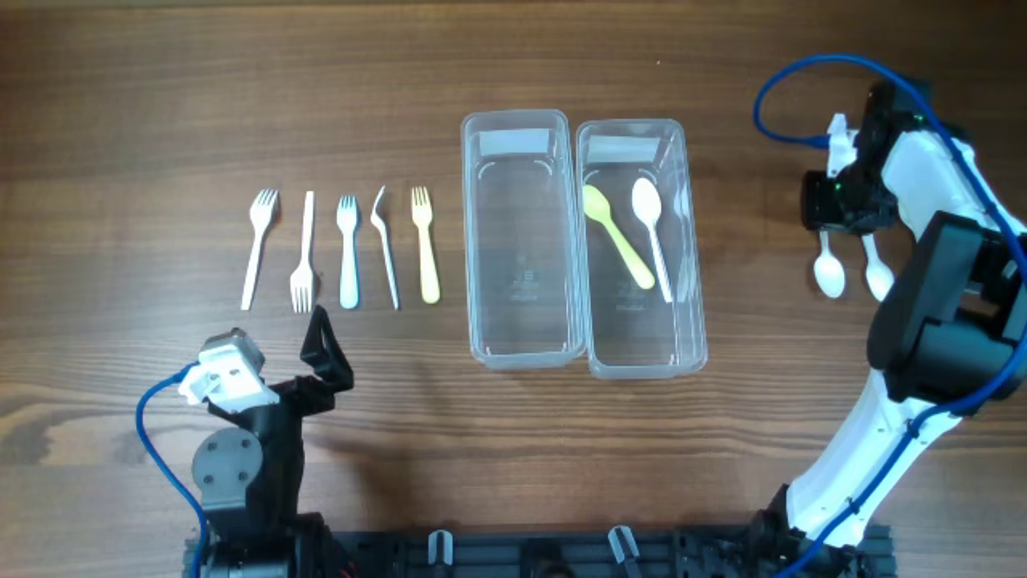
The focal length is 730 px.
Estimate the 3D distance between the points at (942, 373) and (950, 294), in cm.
5.9
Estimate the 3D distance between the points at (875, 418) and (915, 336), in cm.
8.8
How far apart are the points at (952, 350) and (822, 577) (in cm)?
29.2
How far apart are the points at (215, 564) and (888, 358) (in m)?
0.558
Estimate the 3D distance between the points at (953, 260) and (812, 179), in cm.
38.0
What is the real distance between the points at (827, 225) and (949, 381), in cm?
36.5
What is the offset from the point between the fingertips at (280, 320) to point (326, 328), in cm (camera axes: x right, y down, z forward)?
5.3, 0.7, -1.8
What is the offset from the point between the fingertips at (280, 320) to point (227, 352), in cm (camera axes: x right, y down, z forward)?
-4.7, 3.1, -2.1
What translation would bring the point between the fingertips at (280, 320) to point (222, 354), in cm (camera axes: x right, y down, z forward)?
-5.0, 3.3, -2.5
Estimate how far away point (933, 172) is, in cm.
61.4
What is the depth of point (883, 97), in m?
0.789
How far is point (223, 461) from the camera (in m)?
0.582
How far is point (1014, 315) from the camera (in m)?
0.516
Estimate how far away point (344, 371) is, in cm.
71.4
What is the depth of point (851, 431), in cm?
62.1
